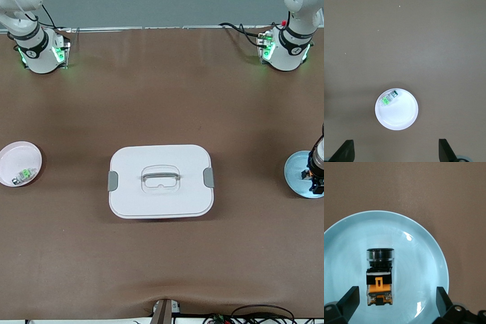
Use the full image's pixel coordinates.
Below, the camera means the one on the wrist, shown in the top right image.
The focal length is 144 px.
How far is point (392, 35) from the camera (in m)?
0.591
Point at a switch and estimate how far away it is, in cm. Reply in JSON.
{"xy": [386, 99], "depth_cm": 59.7}
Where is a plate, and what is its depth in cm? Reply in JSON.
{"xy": [399, 115], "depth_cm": 63.4}
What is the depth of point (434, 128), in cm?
64.7
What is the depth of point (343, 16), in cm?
57.9
